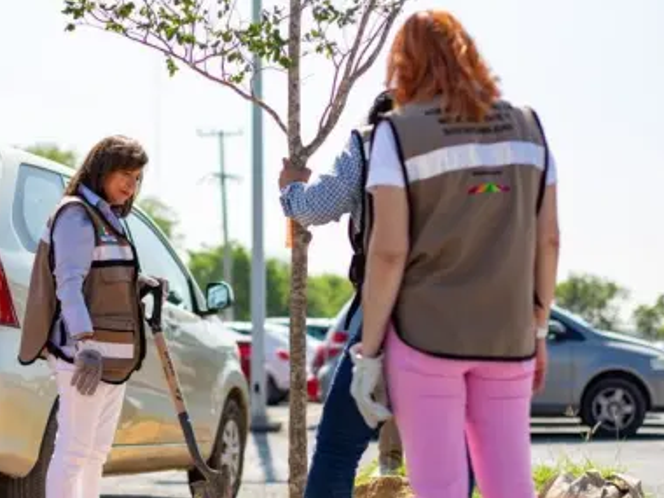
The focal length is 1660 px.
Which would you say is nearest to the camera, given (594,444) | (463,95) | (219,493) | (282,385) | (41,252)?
(463,95)

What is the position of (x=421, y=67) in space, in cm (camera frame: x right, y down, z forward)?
(24, -49, 449)

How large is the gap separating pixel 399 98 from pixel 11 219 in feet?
10.8

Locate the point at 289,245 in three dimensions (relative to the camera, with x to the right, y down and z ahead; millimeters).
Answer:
(-169, -14, 6551)

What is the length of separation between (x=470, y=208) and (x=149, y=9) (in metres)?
3.01

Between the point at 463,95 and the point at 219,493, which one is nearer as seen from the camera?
the point at 463,95

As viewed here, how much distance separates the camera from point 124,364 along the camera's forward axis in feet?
21.3

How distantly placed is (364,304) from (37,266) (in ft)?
7.66

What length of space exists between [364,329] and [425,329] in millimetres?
169

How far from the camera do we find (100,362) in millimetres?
6342

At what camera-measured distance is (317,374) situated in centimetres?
1965

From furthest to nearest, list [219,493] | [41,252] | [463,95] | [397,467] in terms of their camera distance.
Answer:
[397,467], [219,493], [41,252], [463,95]

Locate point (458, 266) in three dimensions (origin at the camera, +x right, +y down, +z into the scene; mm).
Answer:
(332, 46, 4383)

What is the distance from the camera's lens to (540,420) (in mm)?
21556

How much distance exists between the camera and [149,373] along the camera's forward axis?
8.56 meters

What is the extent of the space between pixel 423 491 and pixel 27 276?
3336 millimetres

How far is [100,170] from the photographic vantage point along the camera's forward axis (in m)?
6.58

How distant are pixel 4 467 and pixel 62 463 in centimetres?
80

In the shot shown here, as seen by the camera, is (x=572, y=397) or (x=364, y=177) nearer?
(x=364, y=177)

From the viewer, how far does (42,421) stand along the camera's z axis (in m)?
7.33

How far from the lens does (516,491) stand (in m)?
4.54

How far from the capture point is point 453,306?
4.36 meters

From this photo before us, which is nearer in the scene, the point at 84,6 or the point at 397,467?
the point at 84,6
